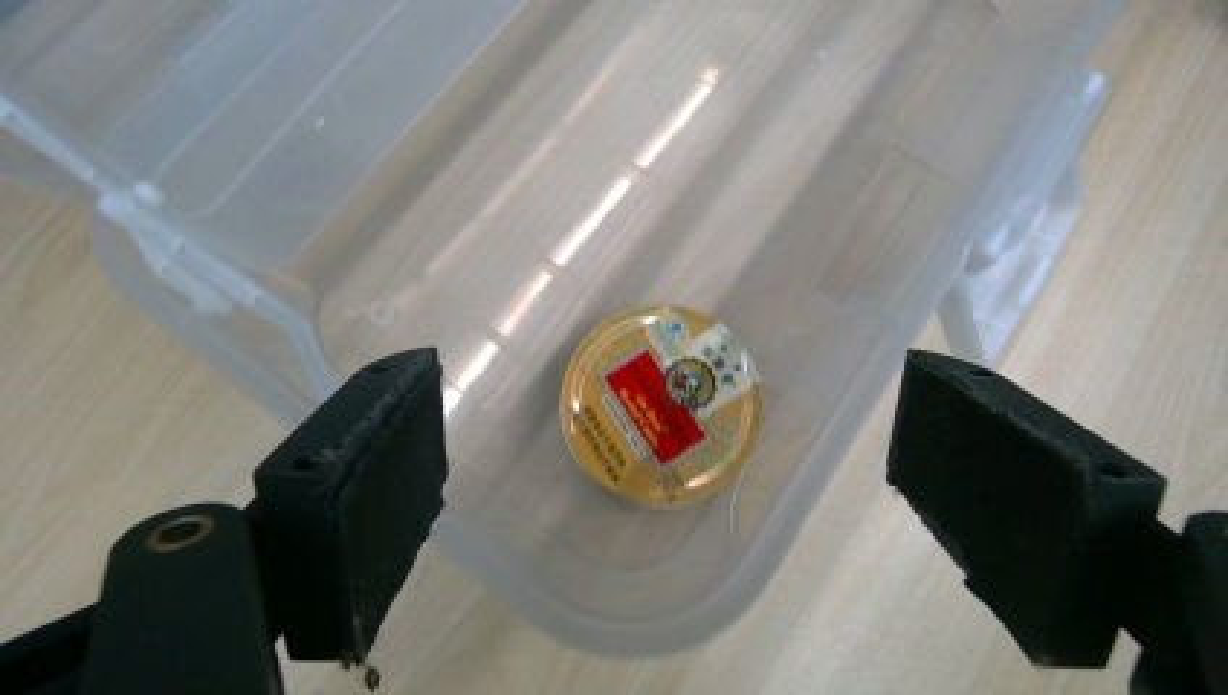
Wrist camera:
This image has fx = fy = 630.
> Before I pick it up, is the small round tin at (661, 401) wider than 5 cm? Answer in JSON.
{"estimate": true}
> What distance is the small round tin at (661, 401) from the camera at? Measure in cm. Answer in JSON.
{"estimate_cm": 21.7}
